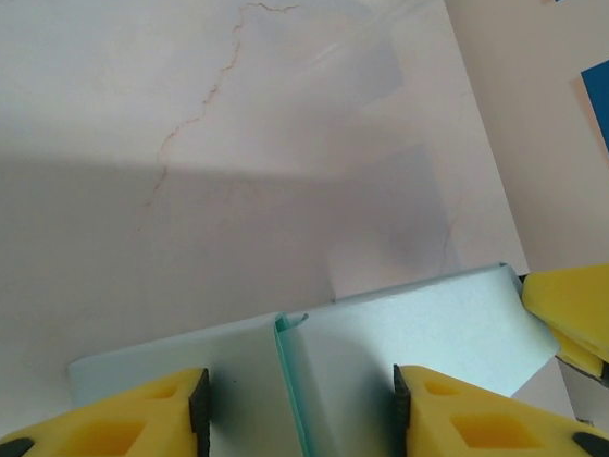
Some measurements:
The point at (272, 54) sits 27.8 cm from the camera.
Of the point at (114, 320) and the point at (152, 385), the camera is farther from the point at (114, 320).
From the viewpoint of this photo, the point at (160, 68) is 20.4 cm away.
